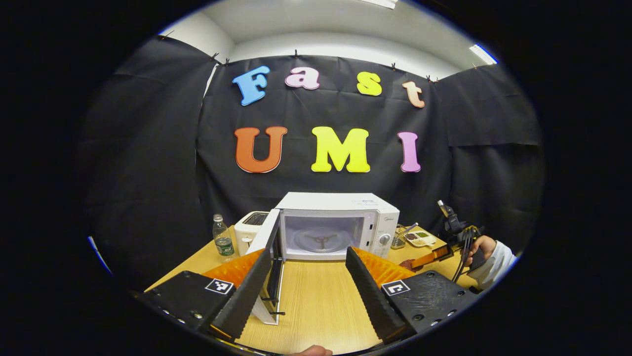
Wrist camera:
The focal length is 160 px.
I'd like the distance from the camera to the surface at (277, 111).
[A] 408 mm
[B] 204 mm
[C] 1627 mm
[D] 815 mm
[D]
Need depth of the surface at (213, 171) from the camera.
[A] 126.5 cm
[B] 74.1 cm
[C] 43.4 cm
[B]
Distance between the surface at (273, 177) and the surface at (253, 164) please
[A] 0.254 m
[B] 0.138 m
[B]
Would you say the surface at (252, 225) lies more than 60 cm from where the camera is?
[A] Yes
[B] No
[B]
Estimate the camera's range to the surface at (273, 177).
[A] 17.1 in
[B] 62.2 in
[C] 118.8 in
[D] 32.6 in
[D]
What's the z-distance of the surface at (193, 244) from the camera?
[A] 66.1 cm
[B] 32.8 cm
[A]
